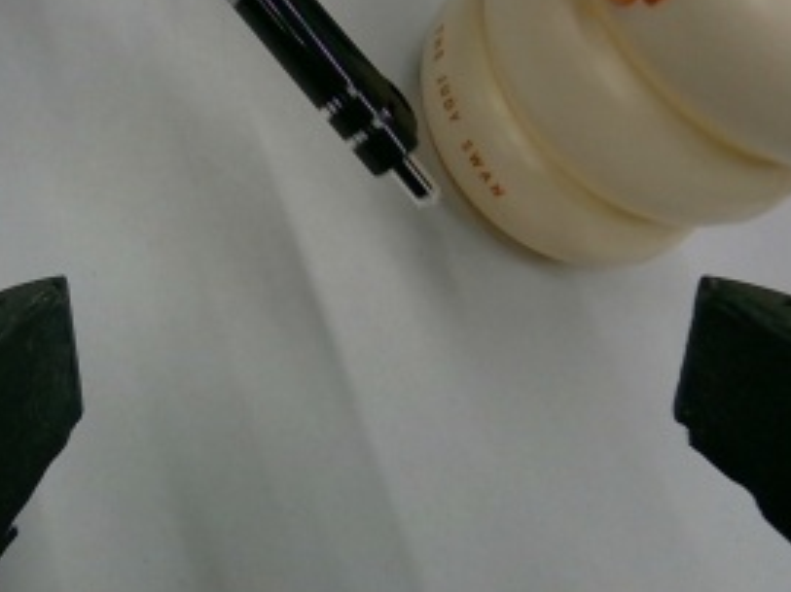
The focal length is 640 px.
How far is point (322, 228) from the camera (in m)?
0.169
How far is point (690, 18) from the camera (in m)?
0.114
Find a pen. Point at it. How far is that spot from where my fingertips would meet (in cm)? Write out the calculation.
Where the fingertips would meet: at (367, 293), depth ≈ 11.2 cm
Pen: at (363, 103), depth ≈ 11.8 cm
Ahead = object depth − fingertip depth = 11.8 − 11.2 = 0.6 cm
Right of the fingertips ≈ 0.0 cm
Down from the fingertips ≈ -3.5 cm
Straight-line distance = √(ahead² + right² + down²) = √(0.6² + 0.0² + (-3.5)²) = 3.6 cm
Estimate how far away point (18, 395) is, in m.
0.076
